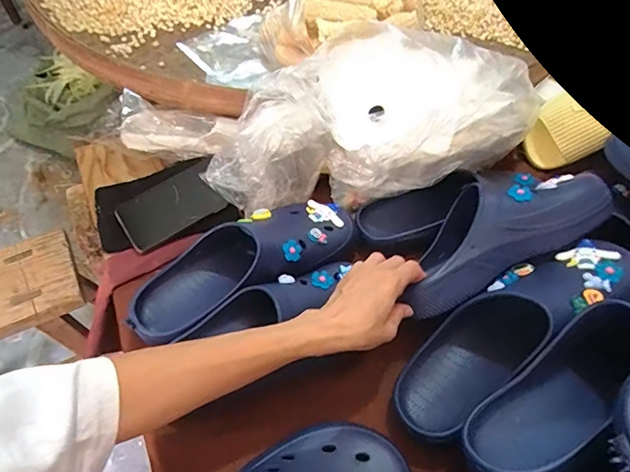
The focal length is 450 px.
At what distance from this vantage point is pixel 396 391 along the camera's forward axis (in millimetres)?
477

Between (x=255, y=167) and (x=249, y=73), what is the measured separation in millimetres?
301

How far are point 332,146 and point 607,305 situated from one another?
37.3 centimetres

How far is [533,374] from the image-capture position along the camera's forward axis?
42.8 cm

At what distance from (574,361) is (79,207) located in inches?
27.11

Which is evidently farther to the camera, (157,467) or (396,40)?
(396,40)

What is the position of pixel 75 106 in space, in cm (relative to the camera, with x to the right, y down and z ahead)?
(-81.5, -44.2, 152.6)

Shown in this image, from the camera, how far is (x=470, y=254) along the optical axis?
1.595 ft

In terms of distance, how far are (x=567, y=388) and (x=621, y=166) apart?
374mm

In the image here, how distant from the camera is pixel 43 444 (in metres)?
0.281

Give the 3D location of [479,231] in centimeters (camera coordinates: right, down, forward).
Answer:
(17.9, -0.5, 49.0)

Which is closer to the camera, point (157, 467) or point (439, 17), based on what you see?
point (157, 467)

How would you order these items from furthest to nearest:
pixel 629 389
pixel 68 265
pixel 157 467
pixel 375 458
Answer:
pixel 68 265, pixel 157 467, pixel 375 458, pixel 629 389

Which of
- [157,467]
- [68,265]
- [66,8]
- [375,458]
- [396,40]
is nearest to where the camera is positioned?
[375,458]

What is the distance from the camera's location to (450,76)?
1.684 ft

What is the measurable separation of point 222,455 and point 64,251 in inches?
19.91

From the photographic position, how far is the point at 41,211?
154.0 centimetres

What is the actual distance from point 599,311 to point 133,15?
3.107 feet

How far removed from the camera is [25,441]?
0.274 metres

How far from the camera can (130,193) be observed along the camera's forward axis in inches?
25.00

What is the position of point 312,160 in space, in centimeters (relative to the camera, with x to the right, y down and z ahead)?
(-0.3, -10.4, 62.3)

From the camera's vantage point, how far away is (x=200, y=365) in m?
0.365

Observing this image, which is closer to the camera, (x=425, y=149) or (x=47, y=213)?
(x=425, y=149)
